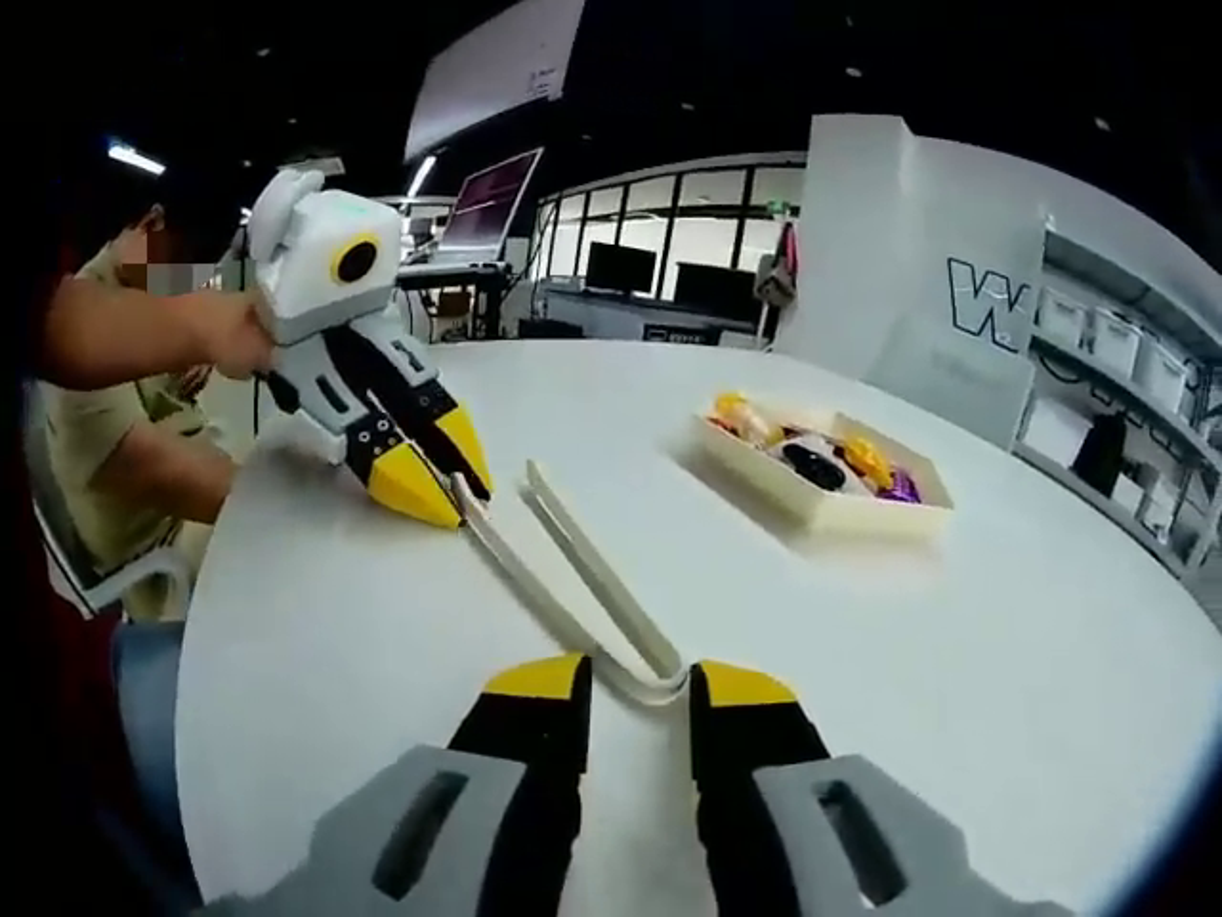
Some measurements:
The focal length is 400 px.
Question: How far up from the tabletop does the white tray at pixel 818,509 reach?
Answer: 3.3 cm

